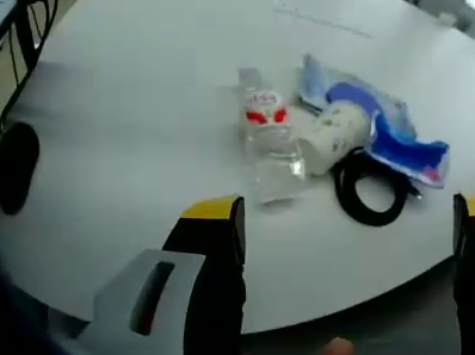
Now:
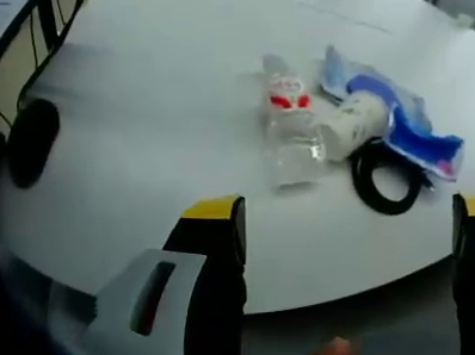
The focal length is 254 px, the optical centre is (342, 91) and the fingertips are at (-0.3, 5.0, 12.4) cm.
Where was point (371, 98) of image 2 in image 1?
[351, 108]
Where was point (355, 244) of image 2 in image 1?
[341, 259]
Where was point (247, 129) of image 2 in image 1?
[227, 144]
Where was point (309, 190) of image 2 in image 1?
[292, 205]
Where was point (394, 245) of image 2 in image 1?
[381, 257]
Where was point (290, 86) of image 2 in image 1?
[266, 100]
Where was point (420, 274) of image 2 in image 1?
[409, 286]
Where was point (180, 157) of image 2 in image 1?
[160, 175]
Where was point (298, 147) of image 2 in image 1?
[276, 164]
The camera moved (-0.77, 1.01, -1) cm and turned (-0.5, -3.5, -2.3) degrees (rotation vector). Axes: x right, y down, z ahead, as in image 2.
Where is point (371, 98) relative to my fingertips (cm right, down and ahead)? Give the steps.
Same point in image 1: (351, 108)
Lens distortion: small
With the camera's turn undone = (351, 108) rotated by (0.5, 3.5, 2.3) degrees = (366, 106)
Parallax in y = 106 − 98 = 8 px, too small to triangulate
Estimated depth ≈ 32.4 cm
Right of the camera = (x − centre x) × depth / focal length = (371 − 342) × 32.4 / 254 = 3.7 cm
Down from the camera = (y − centre y) × depth / focal length = (98 − 91) × 32.4 / 254 = 0.9 cm
From the fingertips = (right, down, depth) − fingertips = (3.7, 0.9, 32.4) − (-0.3, 5.0, 12.4) = (4.0, -4.1, 20.0) cm
Between the fingers? no
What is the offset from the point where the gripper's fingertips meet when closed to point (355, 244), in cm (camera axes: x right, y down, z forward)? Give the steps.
Same point in image 1: (341, 259)
Lens distortion: too large to triangulate
Estimated depth ≈ 24.4 cm
Right of the camera ≈ 1.4 cm
Down from the camera ≈ 17.0 cm
From the fingertips = (right, down, depth) − fingertips = (1.4, 17.0, 24.4) − (-0.3, 5.0, 12.4) = (1.7, 12.0, 12.0) cm
Between the fingers? no
